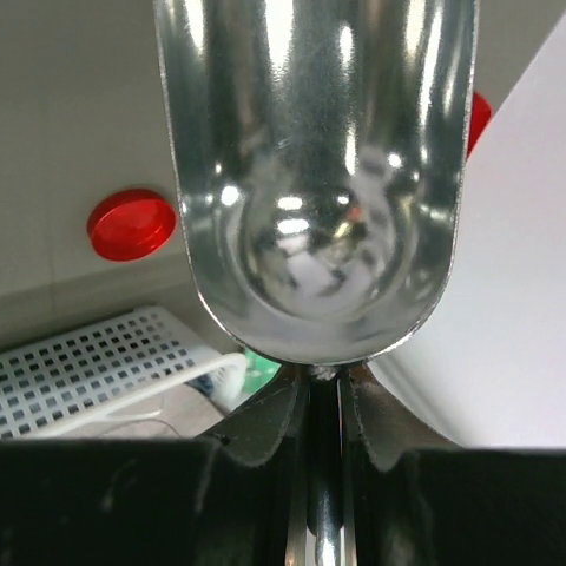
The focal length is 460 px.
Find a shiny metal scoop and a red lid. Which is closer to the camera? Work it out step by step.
Shiny metal scoop: at (317, 112), depth: about 9.5 cm
Red lid: at (131, 223), depth: about 35.4 cm
Depths: 9.5 < 35.4
Answer: shiny metal scoop
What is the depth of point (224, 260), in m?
0.10
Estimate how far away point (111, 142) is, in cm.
29.6
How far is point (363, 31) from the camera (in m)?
0.09
